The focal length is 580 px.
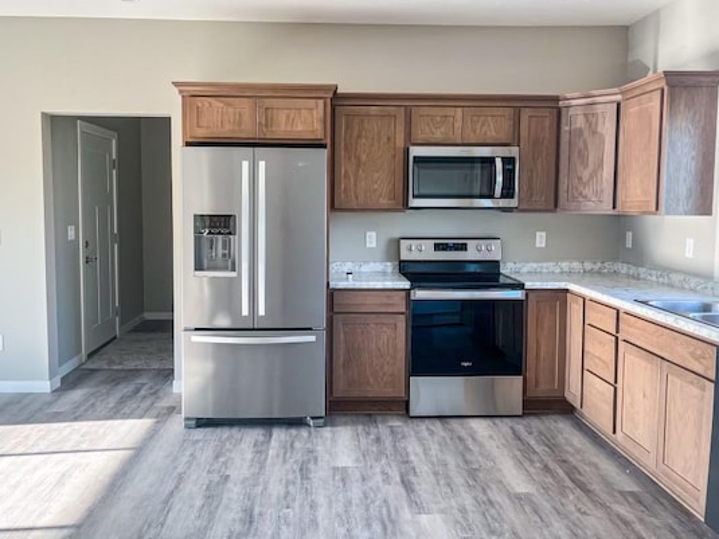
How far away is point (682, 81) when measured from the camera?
3234 millimetres

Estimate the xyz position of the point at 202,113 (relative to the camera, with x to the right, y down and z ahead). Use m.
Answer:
(-0.98, -0.97, 3.54)

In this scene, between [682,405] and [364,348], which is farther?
[364,348]

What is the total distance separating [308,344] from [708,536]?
2200 millimetres

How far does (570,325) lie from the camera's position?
12.6ft

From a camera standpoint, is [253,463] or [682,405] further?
[253,463]

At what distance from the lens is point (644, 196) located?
3.45m

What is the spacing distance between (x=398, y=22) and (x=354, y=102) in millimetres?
730

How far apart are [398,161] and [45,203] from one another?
2.55 m

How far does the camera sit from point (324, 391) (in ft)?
12.1

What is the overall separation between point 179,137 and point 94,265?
1878 millimetres

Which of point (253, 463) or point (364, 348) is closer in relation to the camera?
point (253, 463)

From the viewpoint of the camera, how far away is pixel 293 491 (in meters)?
2.89

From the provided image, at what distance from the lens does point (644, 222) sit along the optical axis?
13.4 feet

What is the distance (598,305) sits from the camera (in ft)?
11.4

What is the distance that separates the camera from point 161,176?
6814mm

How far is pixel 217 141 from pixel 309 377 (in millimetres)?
1584

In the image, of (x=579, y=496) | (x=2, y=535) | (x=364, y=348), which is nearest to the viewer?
(x=2, y=535)

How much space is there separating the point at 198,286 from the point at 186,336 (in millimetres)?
326

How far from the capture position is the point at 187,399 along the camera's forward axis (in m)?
3.62

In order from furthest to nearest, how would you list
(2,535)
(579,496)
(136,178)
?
(136,178), (579,496), (2,535)

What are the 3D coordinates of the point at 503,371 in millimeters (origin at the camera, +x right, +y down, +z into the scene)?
(937, 666, 3878)

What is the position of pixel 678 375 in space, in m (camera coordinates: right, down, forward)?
(1.44, 0.48, 2.71)
